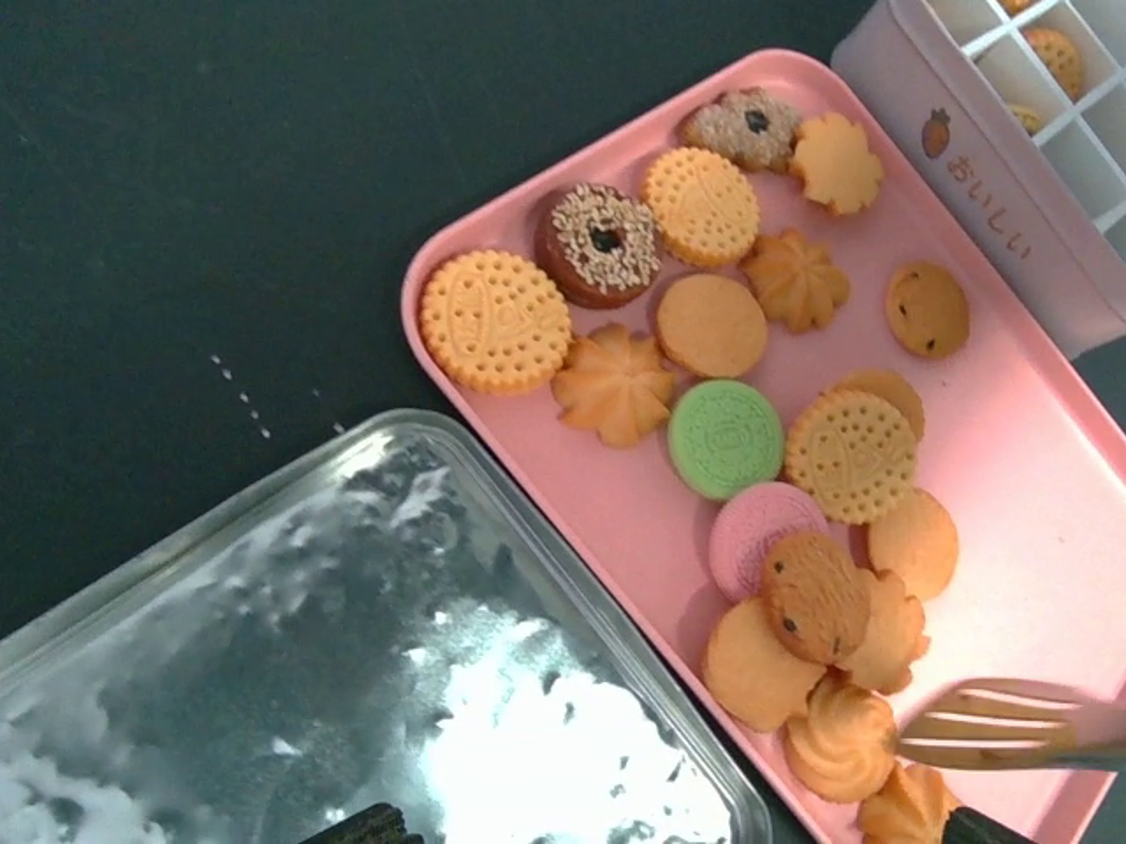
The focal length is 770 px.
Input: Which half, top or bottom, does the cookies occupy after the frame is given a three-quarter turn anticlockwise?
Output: bottom
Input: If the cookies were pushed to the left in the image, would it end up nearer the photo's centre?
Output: yes
